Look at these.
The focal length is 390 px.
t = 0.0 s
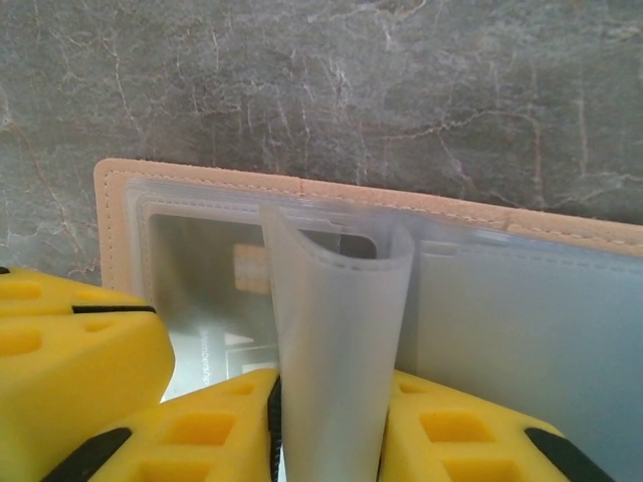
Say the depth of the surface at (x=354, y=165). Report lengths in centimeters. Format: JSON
{"estimate_cm": 8}
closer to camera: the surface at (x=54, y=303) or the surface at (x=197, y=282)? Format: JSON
{"estimate": "surface at (x=54, y=303)"}
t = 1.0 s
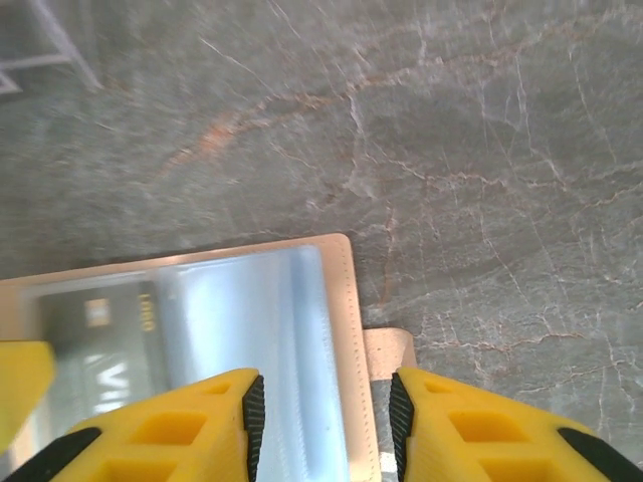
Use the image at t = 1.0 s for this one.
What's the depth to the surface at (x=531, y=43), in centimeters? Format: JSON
{"estimate_cm": 16}
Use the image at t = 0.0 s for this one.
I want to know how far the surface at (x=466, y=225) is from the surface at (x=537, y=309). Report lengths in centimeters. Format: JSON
{"estimate_cm": 2}
